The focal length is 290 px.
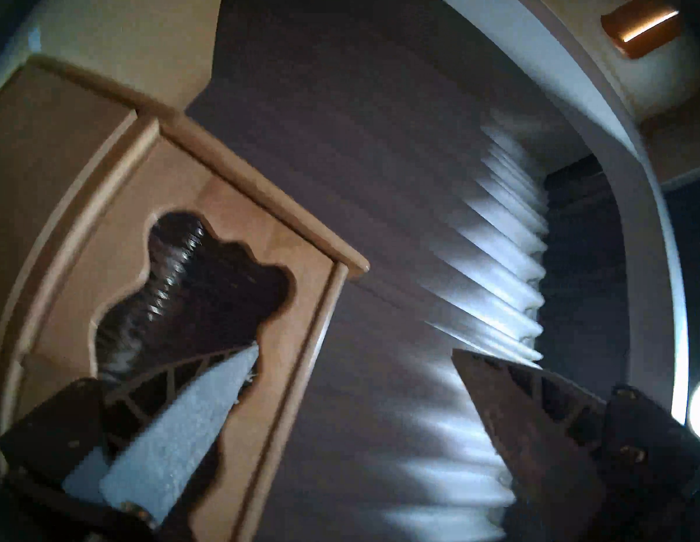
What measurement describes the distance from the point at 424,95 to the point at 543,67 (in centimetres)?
76.2

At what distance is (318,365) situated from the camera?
1.089 metres

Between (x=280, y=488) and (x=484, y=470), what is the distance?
1.142 m

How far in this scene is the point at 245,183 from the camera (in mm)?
232

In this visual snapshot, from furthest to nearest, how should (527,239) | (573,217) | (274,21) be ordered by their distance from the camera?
(573,217) → (527,239) → (274,21)

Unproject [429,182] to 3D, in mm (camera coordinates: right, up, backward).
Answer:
(441, 491, -1534)

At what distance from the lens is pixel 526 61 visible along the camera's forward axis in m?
1.022

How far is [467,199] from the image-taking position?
167.0cm

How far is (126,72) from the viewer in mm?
304

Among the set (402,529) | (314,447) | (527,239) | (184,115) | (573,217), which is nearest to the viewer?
(184,115)

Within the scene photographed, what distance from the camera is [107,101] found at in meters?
0.165

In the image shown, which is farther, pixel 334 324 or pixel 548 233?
pixel 548 233

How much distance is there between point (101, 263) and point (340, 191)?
3.769 feet

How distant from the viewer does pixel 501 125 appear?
2059mm

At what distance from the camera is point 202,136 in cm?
20.2

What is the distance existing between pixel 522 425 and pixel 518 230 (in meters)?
2.184

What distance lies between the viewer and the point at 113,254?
0.566 ft

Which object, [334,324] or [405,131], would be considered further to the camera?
[405,131]

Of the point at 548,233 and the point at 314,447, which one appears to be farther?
the point at 548,233

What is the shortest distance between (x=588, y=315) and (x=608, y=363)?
14.21 inches

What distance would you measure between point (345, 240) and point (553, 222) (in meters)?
2.018

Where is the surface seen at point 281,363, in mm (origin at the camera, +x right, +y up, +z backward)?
(-62, -83, -251)

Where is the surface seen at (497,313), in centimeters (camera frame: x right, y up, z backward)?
(88.5, -25.6, -163.3)
